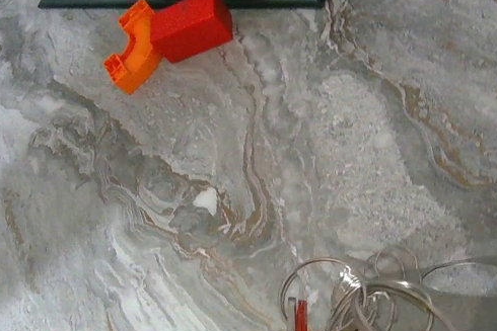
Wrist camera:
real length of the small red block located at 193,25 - 7 cm
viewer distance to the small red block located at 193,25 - 30 cm
